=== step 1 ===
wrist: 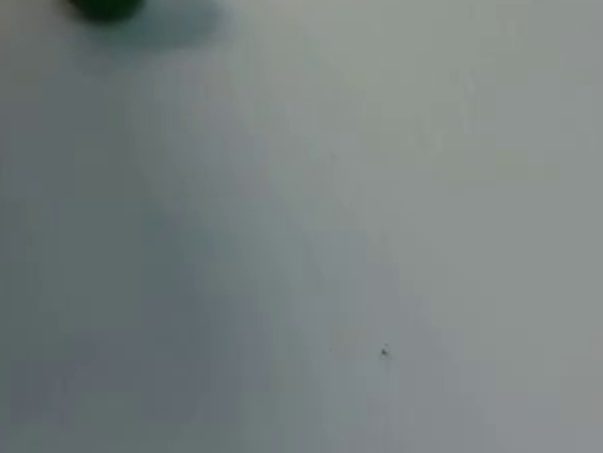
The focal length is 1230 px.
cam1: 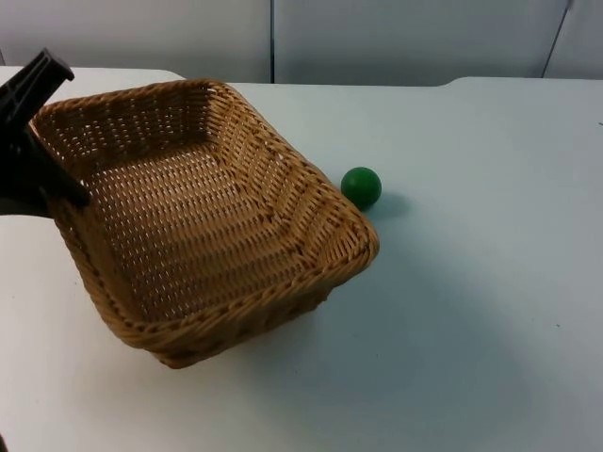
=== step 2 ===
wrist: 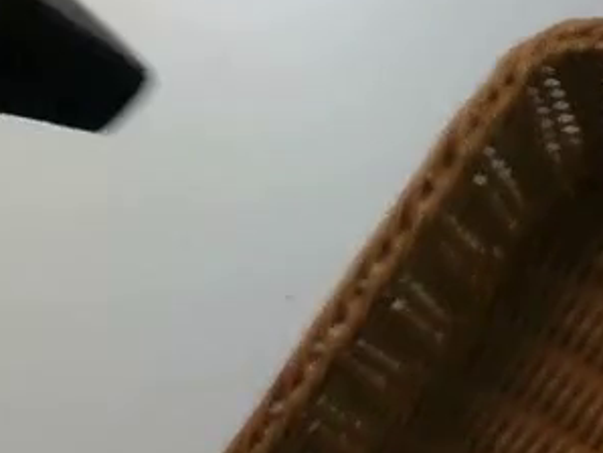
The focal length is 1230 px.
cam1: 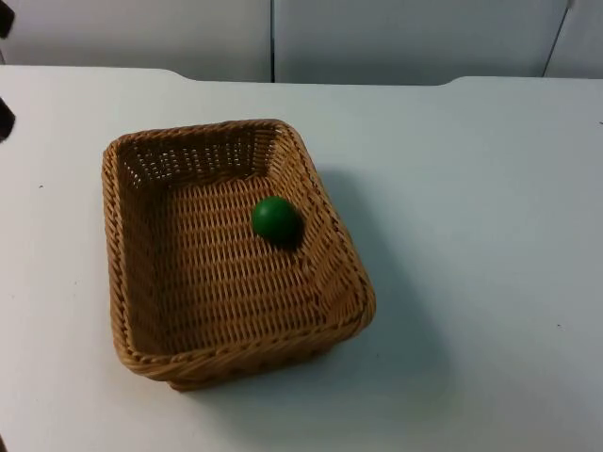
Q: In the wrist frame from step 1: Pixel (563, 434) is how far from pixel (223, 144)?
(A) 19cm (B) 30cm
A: A
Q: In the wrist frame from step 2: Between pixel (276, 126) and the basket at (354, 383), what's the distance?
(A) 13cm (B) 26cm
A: A
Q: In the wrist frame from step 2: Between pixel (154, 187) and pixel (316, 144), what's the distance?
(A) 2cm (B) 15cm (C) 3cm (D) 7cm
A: D
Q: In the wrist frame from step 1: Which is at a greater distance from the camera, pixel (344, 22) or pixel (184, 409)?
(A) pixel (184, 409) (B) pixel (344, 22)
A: B
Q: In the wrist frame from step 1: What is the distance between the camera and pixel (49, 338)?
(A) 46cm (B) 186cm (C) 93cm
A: A
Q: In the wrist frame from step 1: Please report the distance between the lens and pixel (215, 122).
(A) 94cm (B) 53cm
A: B
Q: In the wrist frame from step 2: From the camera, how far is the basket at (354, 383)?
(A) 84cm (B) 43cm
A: B
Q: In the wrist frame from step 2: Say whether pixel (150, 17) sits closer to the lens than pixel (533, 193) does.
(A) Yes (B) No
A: B
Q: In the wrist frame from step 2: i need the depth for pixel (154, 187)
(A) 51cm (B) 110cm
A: A
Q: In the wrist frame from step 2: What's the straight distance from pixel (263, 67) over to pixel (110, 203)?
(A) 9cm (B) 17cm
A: A
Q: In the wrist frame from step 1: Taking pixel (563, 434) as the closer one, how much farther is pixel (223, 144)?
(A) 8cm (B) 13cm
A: A
